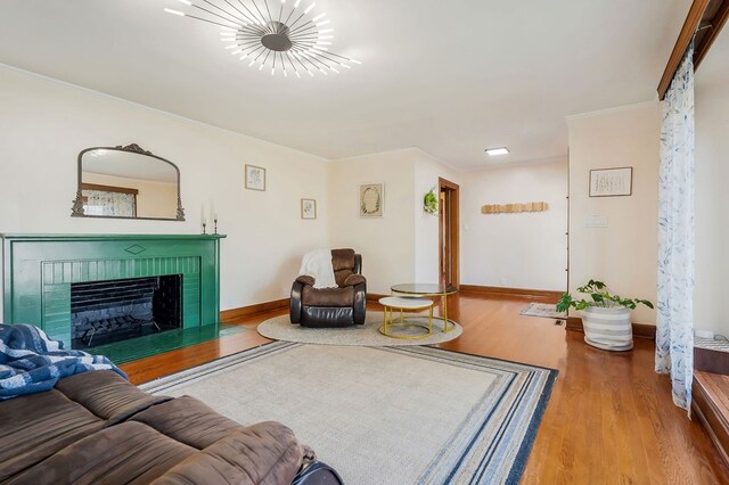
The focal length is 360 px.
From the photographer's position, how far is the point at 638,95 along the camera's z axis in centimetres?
344

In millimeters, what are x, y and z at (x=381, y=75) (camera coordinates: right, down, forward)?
(136, -1375, 2992)

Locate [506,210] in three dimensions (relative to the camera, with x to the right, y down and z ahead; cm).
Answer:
(256, -59, 655)

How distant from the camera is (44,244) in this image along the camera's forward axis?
3047 millimetres

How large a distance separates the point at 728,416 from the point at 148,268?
4554 mm

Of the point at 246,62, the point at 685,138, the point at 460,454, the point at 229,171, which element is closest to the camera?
the point at 460,454

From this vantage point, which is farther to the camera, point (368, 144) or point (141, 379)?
point (368, 144)

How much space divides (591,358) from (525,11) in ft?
8.77

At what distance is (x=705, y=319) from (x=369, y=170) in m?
4.27

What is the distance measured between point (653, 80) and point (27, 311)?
18.3 ft

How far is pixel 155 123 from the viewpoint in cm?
388

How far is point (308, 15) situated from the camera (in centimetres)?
221

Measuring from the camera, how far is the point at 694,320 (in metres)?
2.97

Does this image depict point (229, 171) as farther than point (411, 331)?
Yes

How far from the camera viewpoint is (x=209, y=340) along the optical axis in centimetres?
357

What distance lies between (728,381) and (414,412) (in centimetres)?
200

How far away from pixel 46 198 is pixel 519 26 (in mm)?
3958

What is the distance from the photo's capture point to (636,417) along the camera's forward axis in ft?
6.75

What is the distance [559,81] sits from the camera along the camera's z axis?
3.12 meters

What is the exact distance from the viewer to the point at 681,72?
2336 millimetres

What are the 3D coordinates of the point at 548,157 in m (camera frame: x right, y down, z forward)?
(3.01, -1.39, 5.95)

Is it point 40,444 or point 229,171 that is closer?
point 40,444

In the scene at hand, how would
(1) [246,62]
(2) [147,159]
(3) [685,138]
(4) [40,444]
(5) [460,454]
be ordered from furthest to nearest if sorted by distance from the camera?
(2) [147,159] > (1) [246,62] > (3) [685,138] > (5) [460,454] > (4) [40,444]
